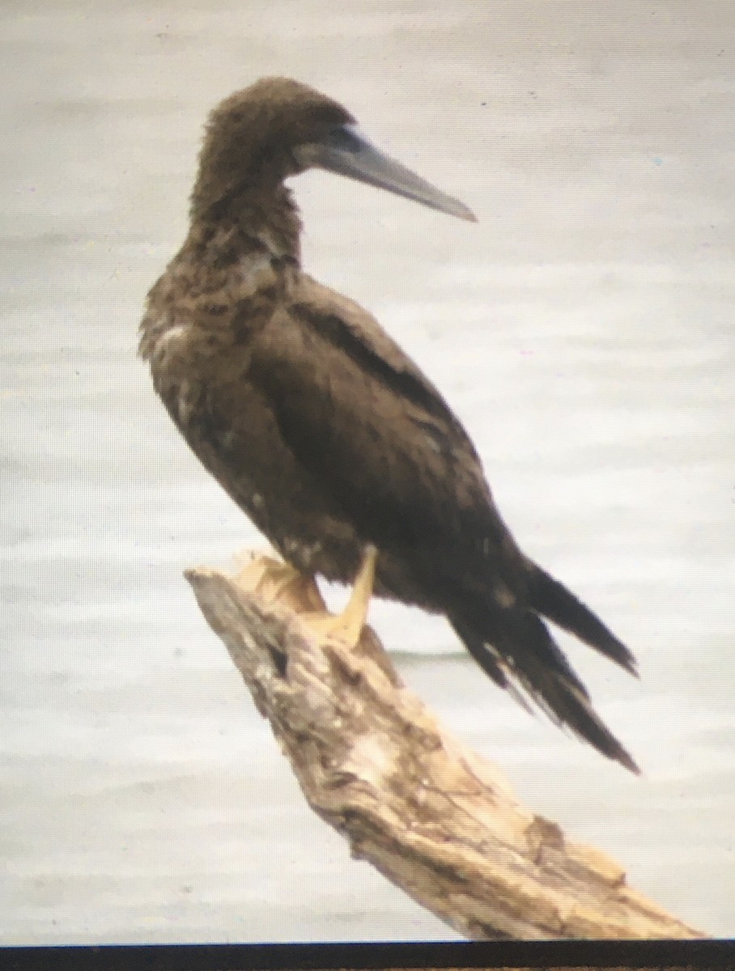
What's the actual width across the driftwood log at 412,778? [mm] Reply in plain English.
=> To fit around the driftwood log at 412,778, the fingers should spread 91 mm.
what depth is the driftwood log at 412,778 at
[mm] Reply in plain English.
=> From where the picture was taken, the driftwood log at 412,778 is about 806 mm away.
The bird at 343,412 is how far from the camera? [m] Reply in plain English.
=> Relative to the camera, the bird at 343,412 sits at a depth of 0.800 m.
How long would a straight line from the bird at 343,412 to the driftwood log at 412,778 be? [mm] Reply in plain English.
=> Measured in 3D, the distance from the bird at 343,412 to the driftwood log at 412,778 is 222 mm.
